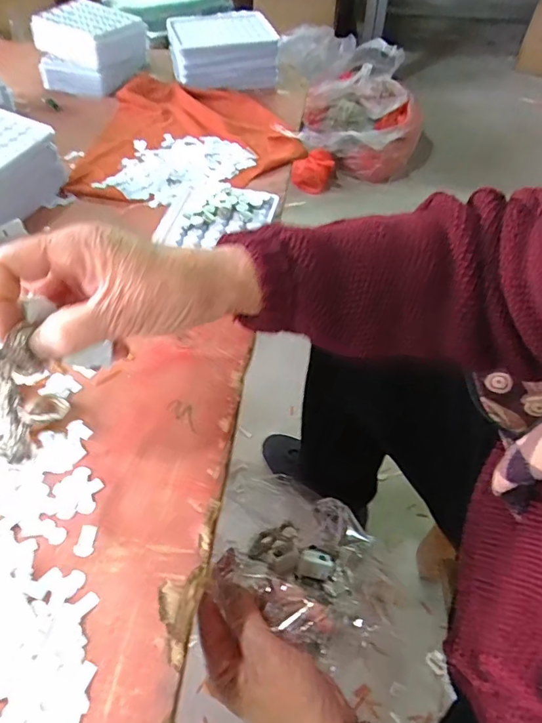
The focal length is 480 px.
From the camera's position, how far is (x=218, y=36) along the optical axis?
0.664 metres

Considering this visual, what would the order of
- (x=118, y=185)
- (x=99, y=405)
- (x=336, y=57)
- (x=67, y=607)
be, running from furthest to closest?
1. (x=336, y=57)
2. (x=118, y=185)
3. (x=99, y=405)
4. (x=67, y=607)

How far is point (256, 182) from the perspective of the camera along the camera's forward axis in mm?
525

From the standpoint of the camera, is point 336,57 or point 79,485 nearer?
point 79,485

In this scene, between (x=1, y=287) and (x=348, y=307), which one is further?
(x=348, y=307)

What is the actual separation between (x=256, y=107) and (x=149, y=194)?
23.3 centimetres

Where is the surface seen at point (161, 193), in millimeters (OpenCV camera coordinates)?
(-113, -174, 498)

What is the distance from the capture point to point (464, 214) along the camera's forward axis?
1.011 ft

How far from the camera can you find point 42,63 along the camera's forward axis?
636 mm

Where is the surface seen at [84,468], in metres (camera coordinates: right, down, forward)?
(-0.121, 0.069, 0.311)

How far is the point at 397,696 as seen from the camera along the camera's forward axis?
0.684m

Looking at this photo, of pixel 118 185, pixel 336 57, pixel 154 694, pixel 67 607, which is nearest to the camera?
pixel 154 694

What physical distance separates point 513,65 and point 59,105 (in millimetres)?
2472

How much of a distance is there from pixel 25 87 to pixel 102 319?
61.5cm

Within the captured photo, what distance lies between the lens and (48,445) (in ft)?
1.057

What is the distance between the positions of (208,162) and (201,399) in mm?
316

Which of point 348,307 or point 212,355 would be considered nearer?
point 348,307

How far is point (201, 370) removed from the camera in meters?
0.364

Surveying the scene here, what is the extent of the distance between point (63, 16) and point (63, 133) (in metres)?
0.191

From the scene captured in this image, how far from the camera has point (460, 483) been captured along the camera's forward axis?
2.605 feet

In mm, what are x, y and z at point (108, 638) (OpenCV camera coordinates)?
(-85, 145, 252)

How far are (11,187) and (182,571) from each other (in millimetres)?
377

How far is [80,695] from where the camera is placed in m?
0.236
